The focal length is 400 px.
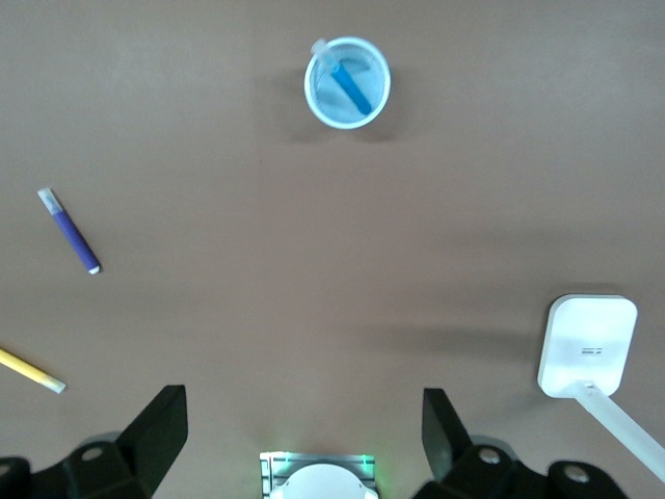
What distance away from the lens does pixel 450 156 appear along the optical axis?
53.2cm

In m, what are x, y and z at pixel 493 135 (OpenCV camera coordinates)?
(0.206, -0.151, 0.523)

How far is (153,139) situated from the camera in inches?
21.11

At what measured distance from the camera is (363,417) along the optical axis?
654 mm

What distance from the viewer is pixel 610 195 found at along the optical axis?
21.29 inches

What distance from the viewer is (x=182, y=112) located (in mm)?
525

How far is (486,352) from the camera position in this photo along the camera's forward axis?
61.4 cm

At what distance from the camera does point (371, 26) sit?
19.30 inches

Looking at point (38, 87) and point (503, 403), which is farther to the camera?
point (503, 403)

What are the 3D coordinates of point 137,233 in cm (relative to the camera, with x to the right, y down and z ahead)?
(-28.3, -2.6, 57.5)

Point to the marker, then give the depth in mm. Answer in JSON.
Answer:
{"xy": [353, 89], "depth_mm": 460}

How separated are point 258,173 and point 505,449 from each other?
0.596m

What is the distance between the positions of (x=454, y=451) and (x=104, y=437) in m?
0.756

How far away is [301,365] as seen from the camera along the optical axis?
629 mm

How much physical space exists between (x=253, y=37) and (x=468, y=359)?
544mm

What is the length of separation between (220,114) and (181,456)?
0.569 m

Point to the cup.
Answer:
[321,98]

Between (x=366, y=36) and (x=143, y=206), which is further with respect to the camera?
(x=143, y=206)

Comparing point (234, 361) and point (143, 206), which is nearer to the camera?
point (143, 206)
